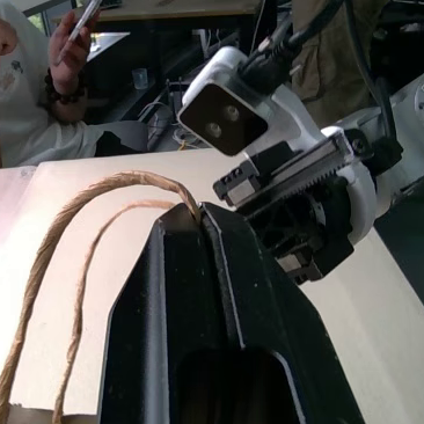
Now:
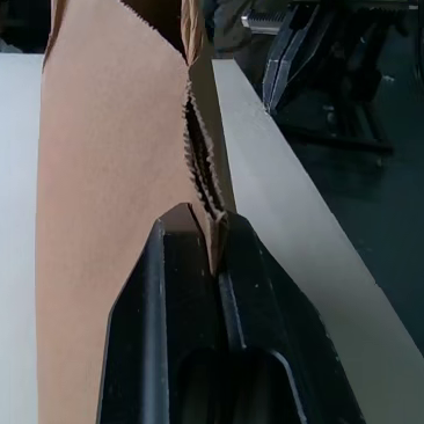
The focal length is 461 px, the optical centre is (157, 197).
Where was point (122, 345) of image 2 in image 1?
on the gripper
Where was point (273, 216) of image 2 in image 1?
[378, 364]
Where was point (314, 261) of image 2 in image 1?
out of view
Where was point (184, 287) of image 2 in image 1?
on the gripper
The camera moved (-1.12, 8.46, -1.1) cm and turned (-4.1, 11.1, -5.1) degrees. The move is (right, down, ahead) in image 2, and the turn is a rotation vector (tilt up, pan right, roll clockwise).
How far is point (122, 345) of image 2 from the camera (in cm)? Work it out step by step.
Match in image 1: it moves with the camera, so can't triangulate
Estimated depth ≈ 6.2 cm
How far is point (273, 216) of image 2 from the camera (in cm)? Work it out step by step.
Match in image 1: (378, 364)
Lens distortion: small
Without the rotation = (378, 364) rotated by (4.1, -11.1, 5.1) degrees = (260, 331)
Disparity in y = 331 - 216 = 115 px
Pixels from centre = 331 - 197 = 134 px
Depth = (focal length * move down - pixels from centre * move ahead) / disparity = (461 * 8.46 - 134 * (-1.1)) / 115 = (3900.06 - (-147.4)) / 115 = 4047.46 / 115 = 35.2 cm
